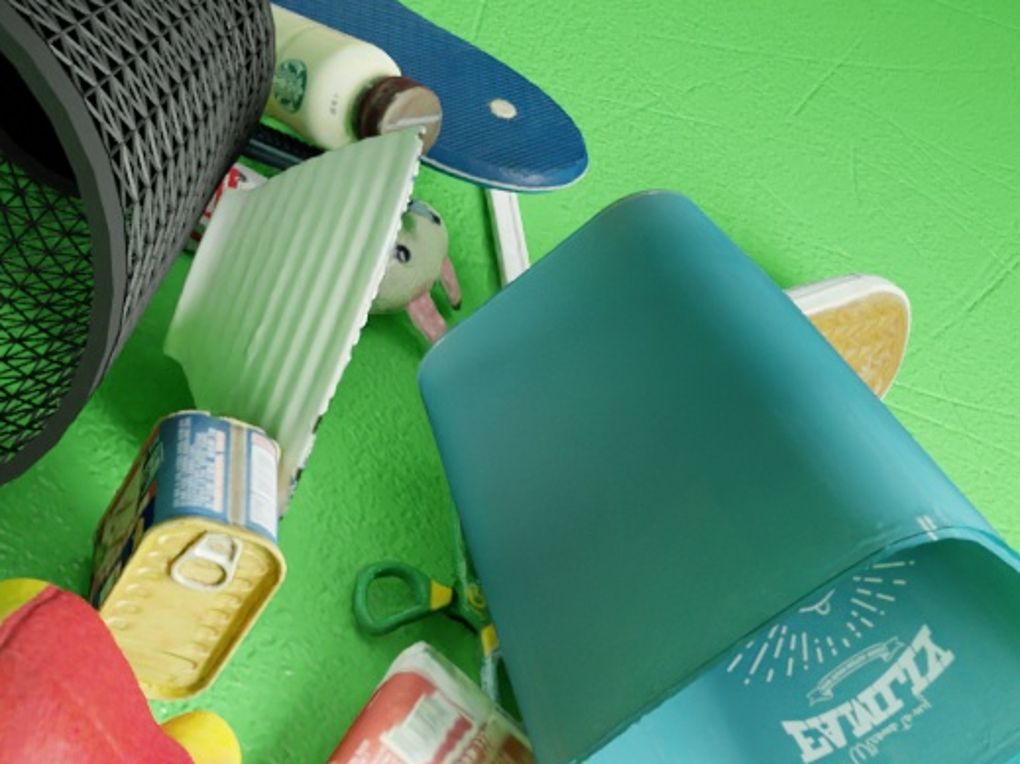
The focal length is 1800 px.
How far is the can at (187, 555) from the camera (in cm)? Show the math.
Edge pixels: (272, 439), (137, 680)
Actual size ≈ 10.2 cm
Size in the image = √((272 - 137)² + (680 - 439)²) = 276 px
Depth = focal length · actual size / size in the image = 1800 · 10.2 / 276 = 66.5 cm
